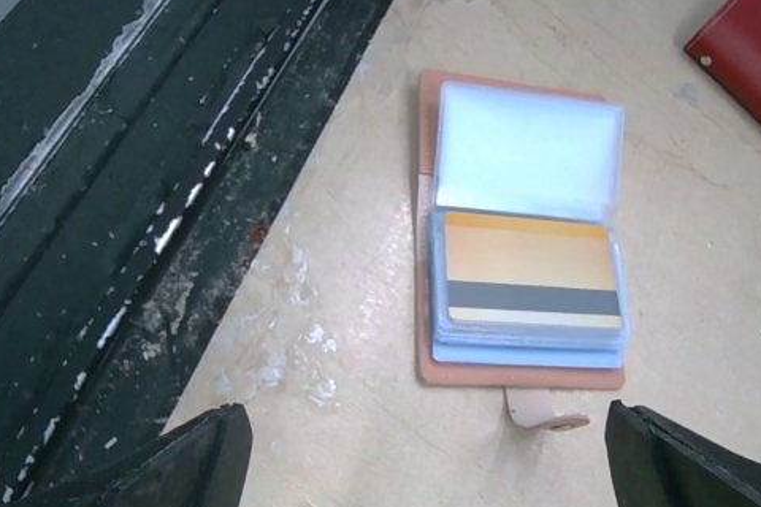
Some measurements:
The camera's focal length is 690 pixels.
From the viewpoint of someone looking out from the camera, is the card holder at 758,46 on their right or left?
Right.
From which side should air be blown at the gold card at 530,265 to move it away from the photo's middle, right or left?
Left.
